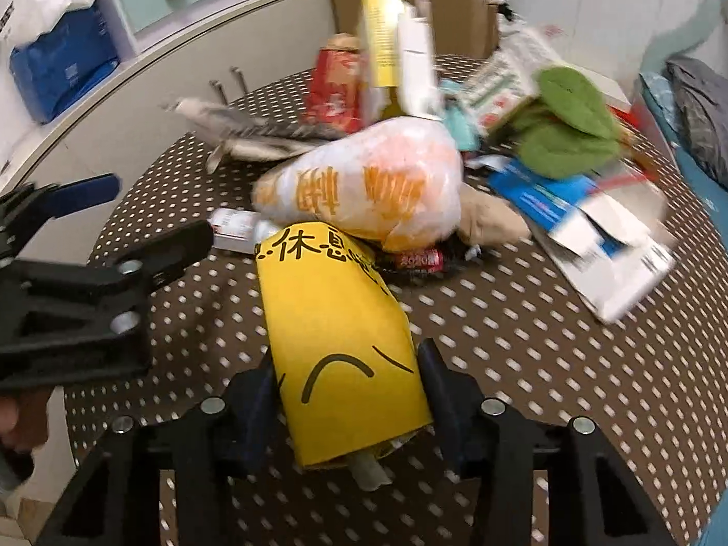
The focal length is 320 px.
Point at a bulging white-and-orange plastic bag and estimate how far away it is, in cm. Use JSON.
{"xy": [378, 184], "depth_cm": 12.6}
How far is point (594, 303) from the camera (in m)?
0.135
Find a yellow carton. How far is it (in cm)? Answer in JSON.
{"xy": [342, 340], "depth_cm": 9.6}
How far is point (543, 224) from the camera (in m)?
0.159
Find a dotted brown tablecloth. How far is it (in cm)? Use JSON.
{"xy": [534, 361], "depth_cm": 12.7}
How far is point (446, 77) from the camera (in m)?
0.288
